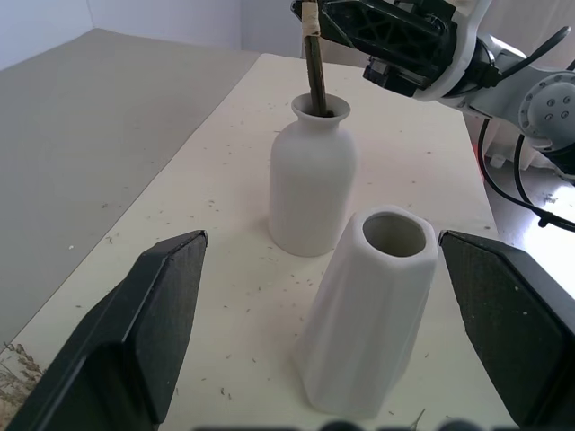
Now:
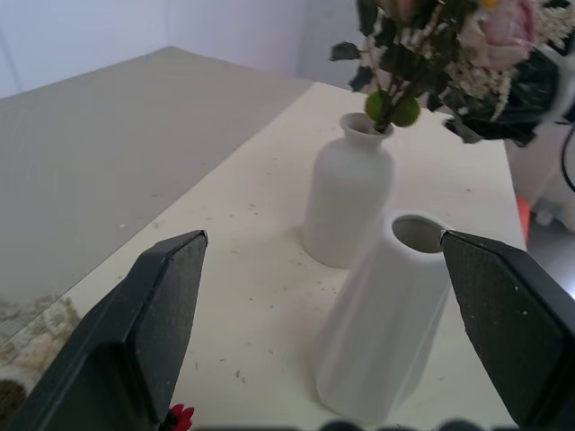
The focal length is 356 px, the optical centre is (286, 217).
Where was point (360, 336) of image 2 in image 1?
[344, 342]
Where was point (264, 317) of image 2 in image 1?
[241, 323]
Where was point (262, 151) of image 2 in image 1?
[215, 138]
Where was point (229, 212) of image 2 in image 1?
[188, 212]
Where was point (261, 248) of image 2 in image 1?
[228, 247]
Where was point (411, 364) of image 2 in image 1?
[398, 359]
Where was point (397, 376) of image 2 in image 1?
[385, 373]
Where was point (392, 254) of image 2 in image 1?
[367, 261]
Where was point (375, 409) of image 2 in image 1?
[366, 405]
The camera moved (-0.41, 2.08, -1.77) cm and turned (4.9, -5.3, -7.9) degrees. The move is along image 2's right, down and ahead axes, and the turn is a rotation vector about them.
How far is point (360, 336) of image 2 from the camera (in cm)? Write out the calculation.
Match in image 1: (344, 342)
Lens distortion: small
Corrected for the turn = (344, 342) rotated by (-4.9, 5.3, 7.9) degrees = (360, 389)
Parallax in y = 389 - 336 = 53 px
Pixels from centre = 389 - 217 = 172 px
Depth = (focal length × move down - pixels from centre × move ahead) / parallax = (356 × 2.08 - 172 × (-1.77)) / 53 = (740.48 - (-304.44)) / 53 = 1044.92 / 53 = 19.7 cm
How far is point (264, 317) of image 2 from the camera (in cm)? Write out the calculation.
Match in image 1: (241, 323)
Lens distortion: small
Corrected for the turn = (241, 323) rotated by (-4.9, 5.3, 7.9) degrees = (257, 351)
Parallax in y = 351 - 317 = 34 px
Pixels from centre = 351 - 217 = 134 px
Depth = (focal length × move down - pixels from centre × move ahead) / parallax = (356 × 2.08 - 134 × (-1.77)) / 34 = (740.48 - (-237.18)) / 34 = 977.66 / 34 = 28.8 cm
